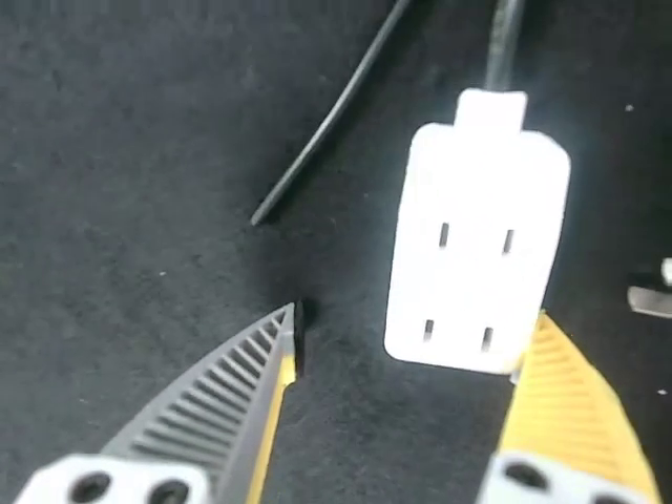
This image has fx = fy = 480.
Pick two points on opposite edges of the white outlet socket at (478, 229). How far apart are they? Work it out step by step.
Real size ~ 5.8 cm
Edge pixels: (457, 367), (499, 93)
Size in the image = sqrt((499 - 457)**2 + (367 - 93)**2) = 277 px
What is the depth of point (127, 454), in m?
0.080
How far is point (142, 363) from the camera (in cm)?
13.1
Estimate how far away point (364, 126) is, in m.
0.105
